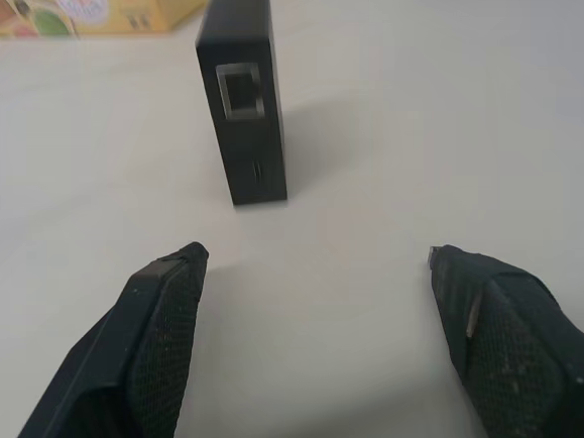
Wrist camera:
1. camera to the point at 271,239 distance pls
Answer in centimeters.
Somewhere near 12.6 centimeters.
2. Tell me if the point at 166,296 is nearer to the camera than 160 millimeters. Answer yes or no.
Yes
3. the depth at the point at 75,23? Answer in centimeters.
About 31.1 centimeters from the camera.
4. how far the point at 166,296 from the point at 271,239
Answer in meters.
roughly 0.055 meters
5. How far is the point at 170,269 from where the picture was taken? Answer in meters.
It's about 0.084 meters away.
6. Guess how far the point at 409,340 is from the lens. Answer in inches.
About 3.7 inches.
